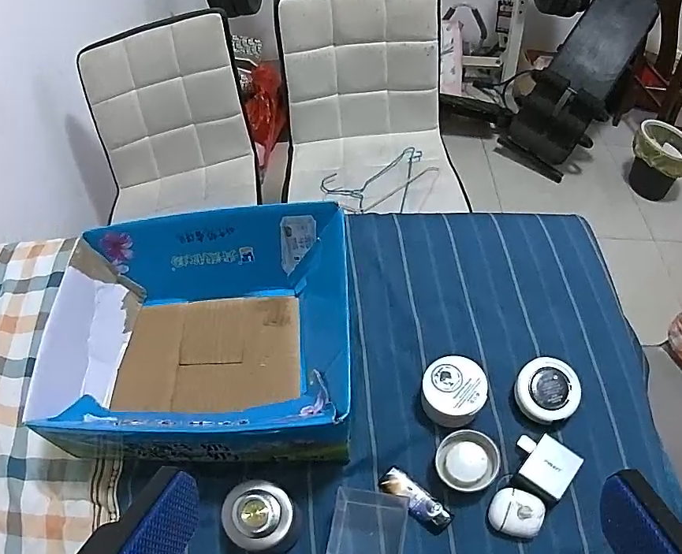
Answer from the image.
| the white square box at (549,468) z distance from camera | 40.6 cm |
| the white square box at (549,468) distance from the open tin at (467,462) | 8.2 cm |
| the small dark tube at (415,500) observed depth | 42.0 cm |
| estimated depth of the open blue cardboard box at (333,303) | 46.9 cm |
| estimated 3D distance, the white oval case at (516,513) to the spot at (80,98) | 146.7 cm |
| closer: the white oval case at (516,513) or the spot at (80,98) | the white oval case at (516,513) |
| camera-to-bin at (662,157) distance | 145.9 cm |
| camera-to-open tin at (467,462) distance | 42.6 cm |
